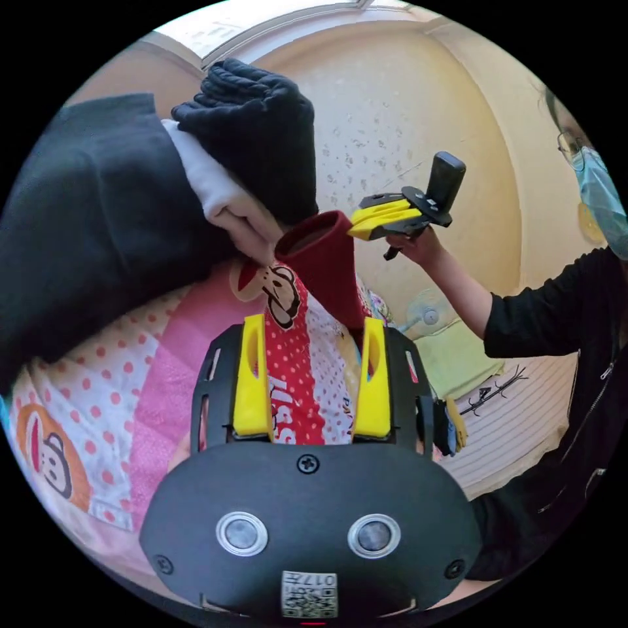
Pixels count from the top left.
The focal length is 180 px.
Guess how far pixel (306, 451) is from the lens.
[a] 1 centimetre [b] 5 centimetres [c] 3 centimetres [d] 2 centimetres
b
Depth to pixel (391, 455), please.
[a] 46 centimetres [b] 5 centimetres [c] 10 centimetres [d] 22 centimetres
b
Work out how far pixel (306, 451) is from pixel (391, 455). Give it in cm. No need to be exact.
3 centimetres.
